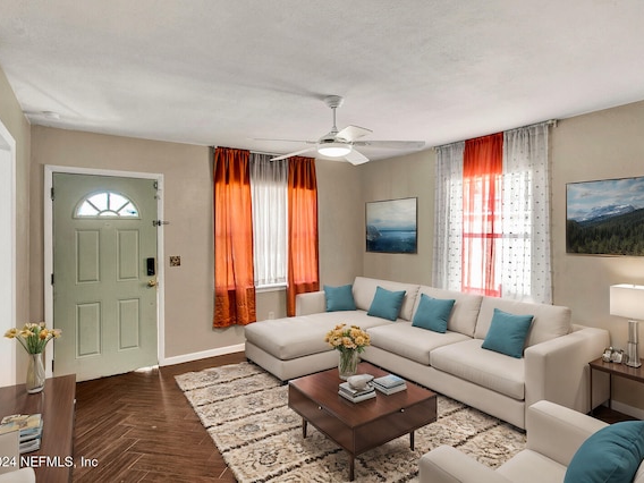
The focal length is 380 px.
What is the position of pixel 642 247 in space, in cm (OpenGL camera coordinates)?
(263, -5, -305)

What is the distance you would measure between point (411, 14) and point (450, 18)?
21 centimetres

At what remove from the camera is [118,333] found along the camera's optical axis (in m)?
4.33

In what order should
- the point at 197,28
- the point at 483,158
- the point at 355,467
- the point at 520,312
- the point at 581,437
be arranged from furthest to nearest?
the point at 483,158 > the point at 520,312 > the point at 355,467 > the point at 197,28 > the point at 581,437

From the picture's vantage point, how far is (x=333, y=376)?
3.09 metres

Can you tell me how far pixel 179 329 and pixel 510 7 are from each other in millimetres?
4423

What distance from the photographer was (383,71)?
2580mm

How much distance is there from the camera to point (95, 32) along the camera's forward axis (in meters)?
2.11

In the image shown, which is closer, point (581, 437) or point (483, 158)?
point (581, 437)

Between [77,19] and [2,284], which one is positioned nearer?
[77,19]

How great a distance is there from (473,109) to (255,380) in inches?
132

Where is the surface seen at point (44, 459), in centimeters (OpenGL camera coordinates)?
(-124, -98, -178)

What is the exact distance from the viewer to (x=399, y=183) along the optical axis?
5.48 metres

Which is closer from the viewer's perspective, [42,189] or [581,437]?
[581,437]

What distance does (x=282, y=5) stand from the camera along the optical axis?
5.99 feet

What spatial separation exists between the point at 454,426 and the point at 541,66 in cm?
266

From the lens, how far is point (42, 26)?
2.07 metres

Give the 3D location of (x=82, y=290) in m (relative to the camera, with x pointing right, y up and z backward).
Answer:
(-2.51, -0.52, -4.14)

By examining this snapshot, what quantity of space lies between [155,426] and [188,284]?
1881 mm

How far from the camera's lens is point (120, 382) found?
4.10m

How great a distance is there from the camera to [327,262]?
5842 millimetres

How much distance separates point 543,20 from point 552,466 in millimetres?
2187

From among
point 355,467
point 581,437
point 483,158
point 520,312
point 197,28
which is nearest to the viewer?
point 581,437
